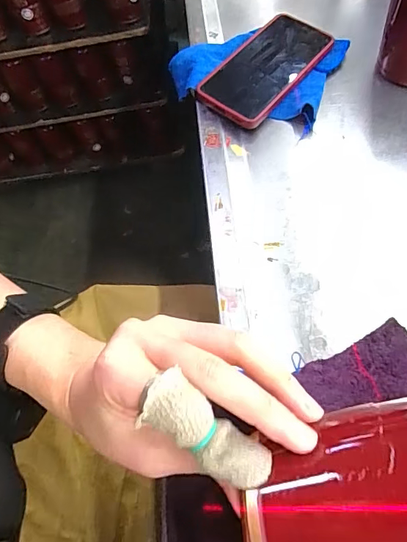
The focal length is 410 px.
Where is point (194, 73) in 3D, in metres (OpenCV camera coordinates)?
(-0.010, -0.230, 0.441)

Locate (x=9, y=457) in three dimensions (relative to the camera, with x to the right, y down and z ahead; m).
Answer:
(-0.138, 0.128, 0.315)

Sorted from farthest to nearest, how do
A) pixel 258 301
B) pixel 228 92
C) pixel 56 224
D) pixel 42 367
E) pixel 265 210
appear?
pixel 56 224 > pixel 228 92 > pixel 265 210 > pixel 258 301 > pixel 42 367

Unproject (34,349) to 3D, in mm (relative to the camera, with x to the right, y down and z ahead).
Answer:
(-111, 48, 280)

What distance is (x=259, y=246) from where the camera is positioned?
14.13 inches

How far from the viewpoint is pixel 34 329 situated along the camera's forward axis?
292 millimetres

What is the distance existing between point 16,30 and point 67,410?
3.074ft

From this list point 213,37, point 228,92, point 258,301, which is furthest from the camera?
point 213,37

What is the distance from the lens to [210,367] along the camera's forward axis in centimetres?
20.4

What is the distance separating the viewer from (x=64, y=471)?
0.35 m

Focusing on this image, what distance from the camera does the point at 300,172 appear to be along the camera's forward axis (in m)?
0.39

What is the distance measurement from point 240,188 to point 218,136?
0.07m

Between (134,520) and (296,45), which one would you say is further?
(296,45)

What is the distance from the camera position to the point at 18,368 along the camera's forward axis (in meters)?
0.28

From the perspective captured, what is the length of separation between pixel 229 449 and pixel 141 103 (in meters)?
1.01

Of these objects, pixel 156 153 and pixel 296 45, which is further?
pixel 156 153

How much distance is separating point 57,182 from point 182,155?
0.42 meters

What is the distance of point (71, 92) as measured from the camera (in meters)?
1.01

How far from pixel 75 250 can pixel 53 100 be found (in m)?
0.46

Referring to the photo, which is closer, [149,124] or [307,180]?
[307,180]

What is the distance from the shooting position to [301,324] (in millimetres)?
326

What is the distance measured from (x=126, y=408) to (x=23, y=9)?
0.94m

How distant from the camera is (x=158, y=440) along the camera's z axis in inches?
8.84
